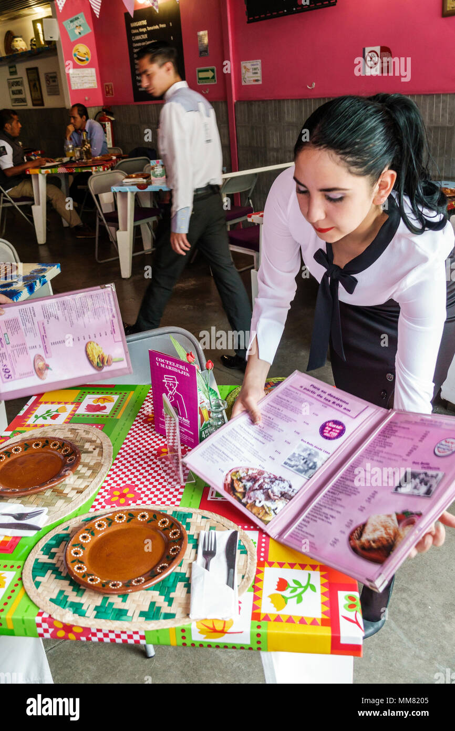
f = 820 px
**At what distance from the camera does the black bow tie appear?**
6.6 feet

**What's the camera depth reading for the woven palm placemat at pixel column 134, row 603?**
4.4 feet

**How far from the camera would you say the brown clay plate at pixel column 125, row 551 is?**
4.7 feet

